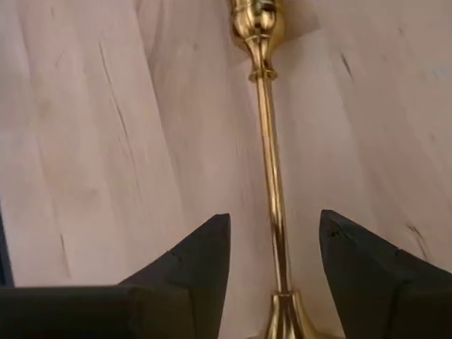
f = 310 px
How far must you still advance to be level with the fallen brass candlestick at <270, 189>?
2.3 cm

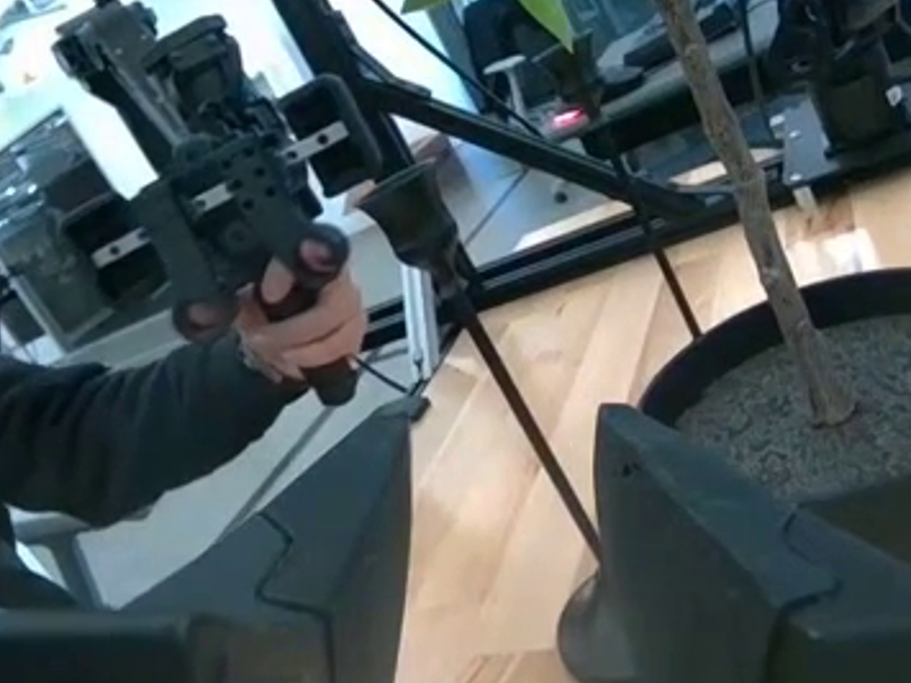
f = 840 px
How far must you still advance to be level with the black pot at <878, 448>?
11.0 cm

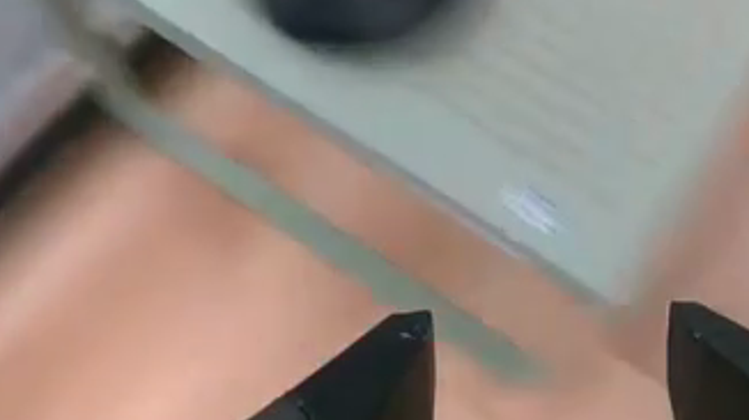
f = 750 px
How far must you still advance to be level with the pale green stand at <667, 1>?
12.6 cm

